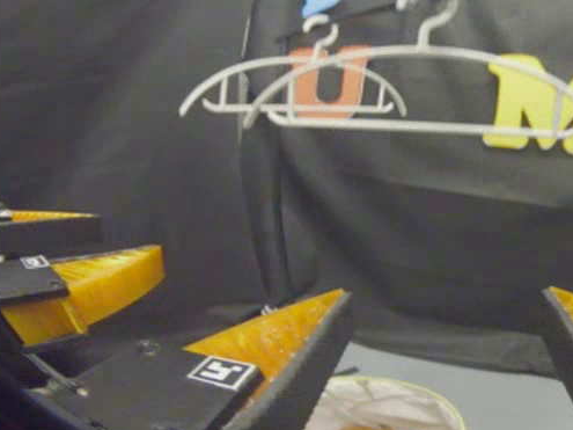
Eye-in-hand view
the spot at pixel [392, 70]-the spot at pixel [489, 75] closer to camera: The spot at pixel [489, 75]
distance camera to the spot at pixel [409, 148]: 89.8 cm
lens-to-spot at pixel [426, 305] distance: 107.8 cm
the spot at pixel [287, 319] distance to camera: 14.0 cm
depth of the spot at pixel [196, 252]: 127.2 cm
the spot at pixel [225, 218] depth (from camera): 116.0 cm
